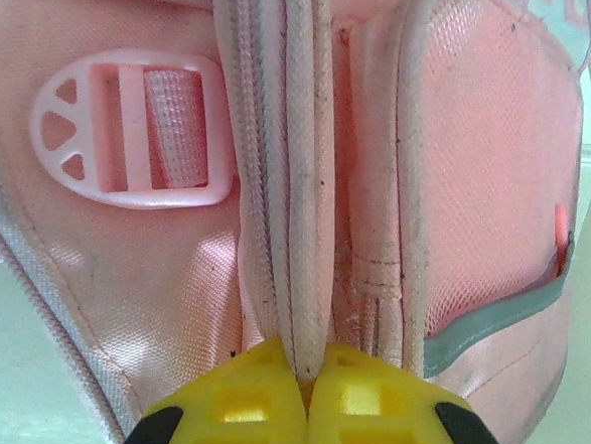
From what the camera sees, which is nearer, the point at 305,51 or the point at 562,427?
the point at 305,51

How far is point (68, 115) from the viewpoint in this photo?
0.318 feet

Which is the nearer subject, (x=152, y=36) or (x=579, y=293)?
(x=152, y=36)

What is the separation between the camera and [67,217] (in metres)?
0.106

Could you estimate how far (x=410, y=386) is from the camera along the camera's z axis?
69mm

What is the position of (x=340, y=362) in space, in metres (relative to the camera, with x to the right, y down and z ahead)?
(0.009, 0.028, 0.079)

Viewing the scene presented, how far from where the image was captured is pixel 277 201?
0.079 meters

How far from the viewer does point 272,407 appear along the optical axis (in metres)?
0.066

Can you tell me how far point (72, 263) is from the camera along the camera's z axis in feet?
0.353

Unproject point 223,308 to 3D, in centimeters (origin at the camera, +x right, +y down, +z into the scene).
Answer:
(-2.2, 2.6, 12.0)

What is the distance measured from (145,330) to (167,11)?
0.089 metres

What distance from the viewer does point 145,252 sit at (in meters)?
0.116

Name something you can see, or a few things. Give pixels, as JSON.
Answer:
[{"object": "pink plastic strap buckle", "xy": [130, 127]}]

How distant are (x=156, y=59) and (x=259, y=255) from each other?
0.190 ft

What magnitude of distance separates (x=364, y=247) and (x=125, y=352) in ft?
0.245

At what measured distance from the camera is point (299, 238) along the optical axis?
7.8 cm

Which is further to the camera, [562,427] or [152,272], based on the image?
[562,427]

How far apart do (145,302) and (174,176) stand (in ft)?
0.125
